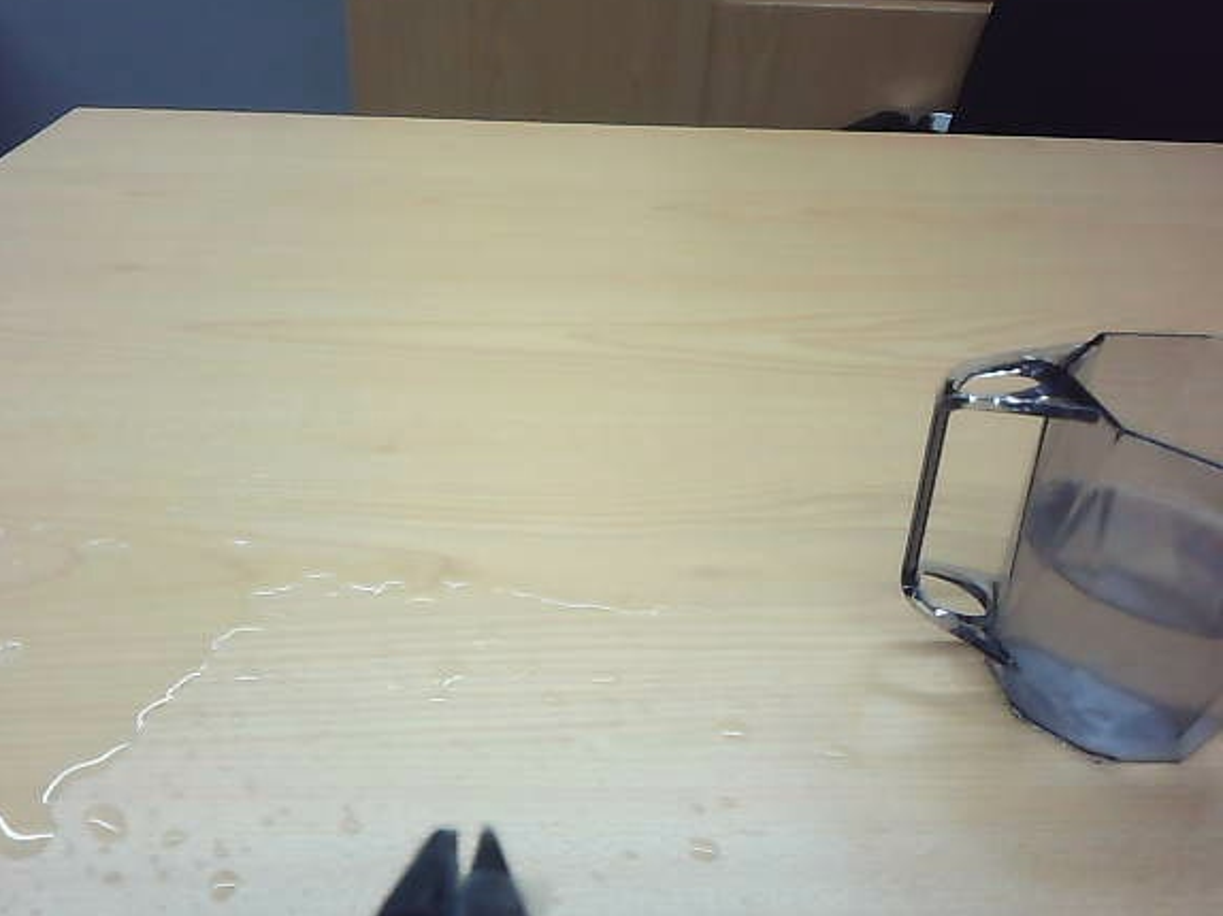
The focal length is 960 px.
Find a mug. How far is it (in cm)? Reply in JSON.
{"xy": [1117, 567], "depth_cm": 24.7}
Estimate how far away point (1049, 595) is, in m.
0.266
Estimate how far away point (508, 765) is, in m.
0.270
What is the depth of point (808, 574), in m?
0.345
